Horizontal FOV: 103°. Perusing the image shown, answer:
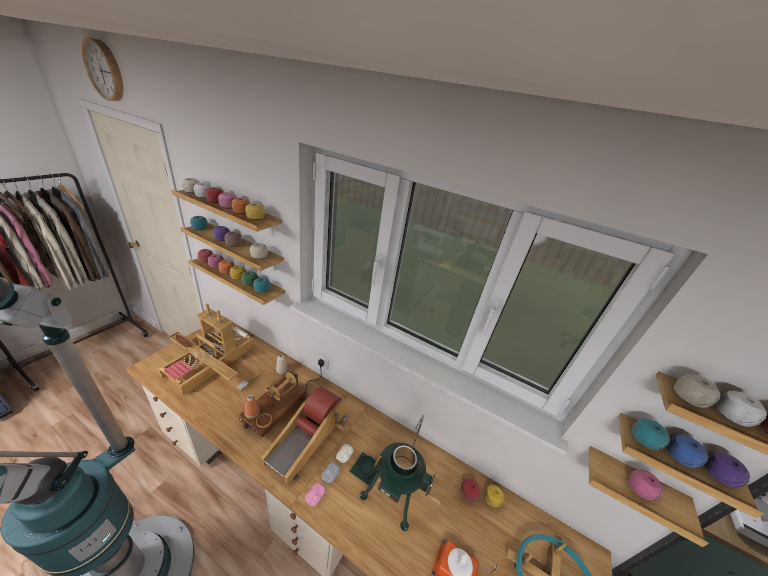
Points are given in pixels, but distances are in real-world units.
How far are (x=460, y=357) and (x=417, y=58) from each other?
1286 mm

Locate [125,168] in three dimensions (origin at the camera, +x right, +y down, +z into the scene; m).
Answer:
(-1.830, -0.846, 2.177)

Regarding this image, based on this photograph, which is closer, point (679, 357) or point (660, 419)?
point (679, 357)

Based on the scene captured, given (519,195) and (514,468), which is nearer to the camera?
(519,195)

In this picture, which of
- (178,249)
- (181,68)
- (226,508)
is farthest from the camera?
(178,249)

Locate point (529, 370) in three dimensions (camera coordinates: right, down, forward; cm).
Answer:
(152.4, 86.4, 322.2)

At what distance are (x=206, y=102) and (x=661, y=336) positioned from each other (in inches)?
82.86

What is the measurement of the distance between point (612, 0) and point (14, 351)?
4122mm

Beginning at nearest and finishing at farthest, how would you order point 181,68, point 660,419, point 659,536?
point 660,419 → point 659,536 → point 181,68

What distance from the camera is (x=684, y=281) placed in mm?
878

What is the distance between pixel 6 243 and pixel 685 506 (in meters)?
3.77

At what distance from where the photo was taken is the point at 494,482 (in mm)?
1595

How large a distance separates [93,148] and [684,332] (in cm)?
353.6

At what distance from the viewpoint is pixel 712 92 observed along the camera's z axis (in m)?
0.30

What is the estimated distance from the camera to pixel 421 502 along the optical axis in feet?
4.82

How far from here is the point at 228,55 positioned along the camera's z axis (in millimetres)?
1327

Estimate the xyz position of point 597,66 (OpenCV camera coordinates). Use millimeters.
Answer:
(182, -189, 262)

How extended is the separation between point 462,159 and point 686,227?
0.64 m

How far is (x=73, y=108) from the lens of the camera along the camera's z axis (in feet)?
7.15

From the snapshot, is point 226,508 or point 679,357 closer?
point 679,357

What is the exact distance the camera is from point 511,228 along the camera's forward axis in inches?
44.27

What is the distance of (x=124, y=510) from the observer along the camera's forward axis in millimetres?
1319

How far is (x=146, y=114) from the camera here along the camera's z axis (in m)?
1.79
